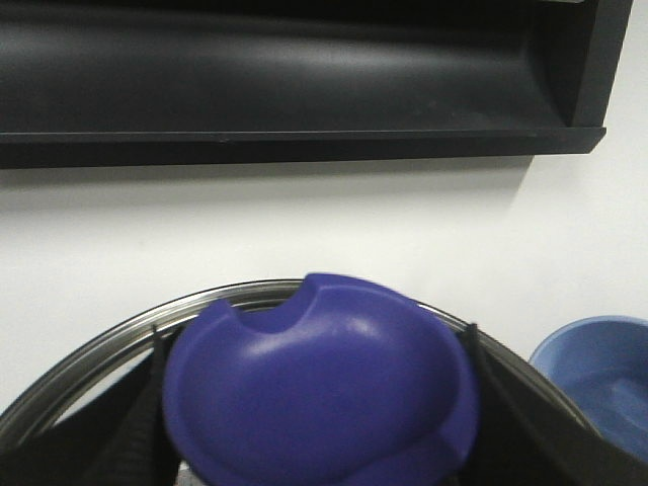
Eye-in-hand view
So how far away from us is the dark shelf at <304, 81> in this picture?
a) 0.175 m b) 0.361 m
b
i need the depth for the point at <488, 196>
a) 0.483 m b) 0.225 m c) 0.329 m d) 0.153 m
a
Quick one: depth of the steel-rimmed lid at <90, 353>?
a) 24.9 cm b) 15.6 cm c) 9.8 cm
b
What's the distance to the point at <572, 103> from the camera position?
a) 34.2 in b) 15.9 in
b
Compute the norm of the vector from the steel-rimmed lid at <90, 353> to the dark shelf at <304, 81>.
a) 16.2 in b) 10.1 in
b
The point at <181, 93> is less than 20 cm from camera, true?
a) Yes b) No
b
